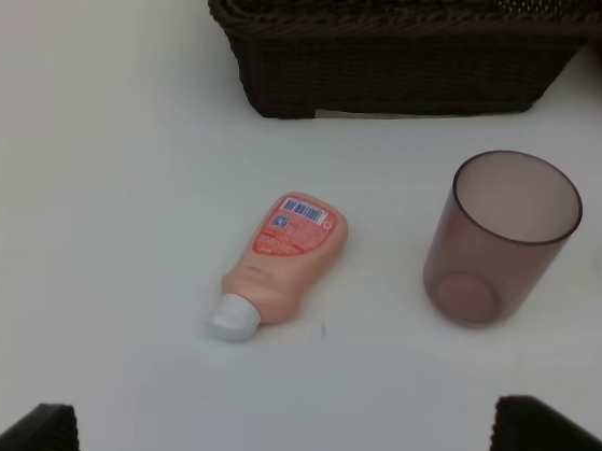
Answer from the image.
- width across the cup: 6.8 cm
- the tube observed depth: 41.4 cm
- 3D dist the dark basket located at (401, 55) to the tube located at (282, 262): 18.1 cm
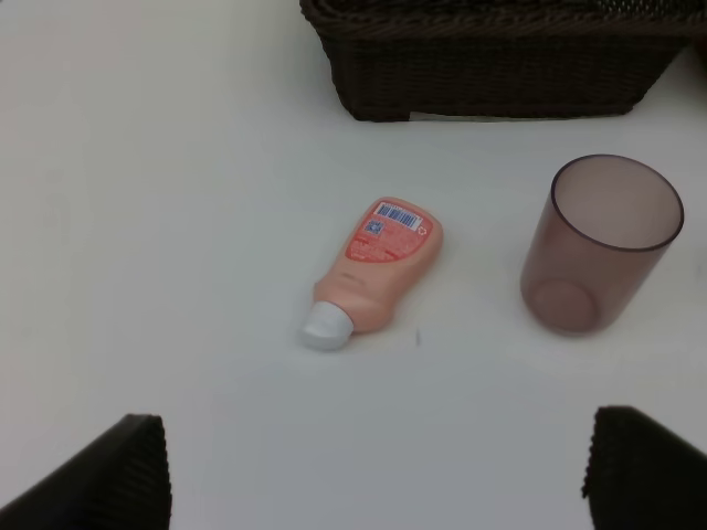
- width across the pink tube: 4.9 cm
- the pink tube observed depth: 41.3 cm
